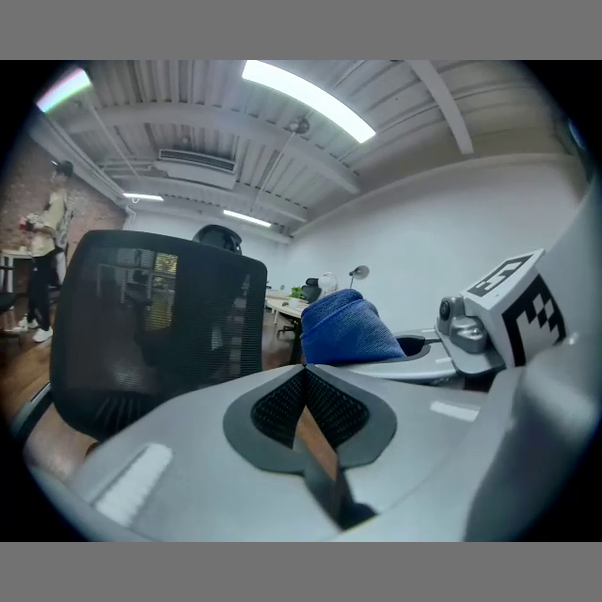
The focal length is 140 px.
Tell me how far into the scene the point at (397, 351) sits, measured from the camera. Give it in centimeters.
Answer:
~10 cm
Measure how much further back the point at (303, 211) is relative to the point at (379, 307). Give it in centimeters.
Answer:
~165 cm
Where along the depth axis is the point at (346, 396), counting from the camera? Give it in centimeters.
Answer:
~7 cm
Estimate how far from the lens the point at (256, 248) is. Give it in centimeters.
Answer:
~454 cm
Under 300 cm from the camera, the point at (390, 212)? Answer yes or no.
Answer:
yes
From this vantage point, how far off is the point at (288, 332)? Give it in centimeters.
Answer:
~283 cm
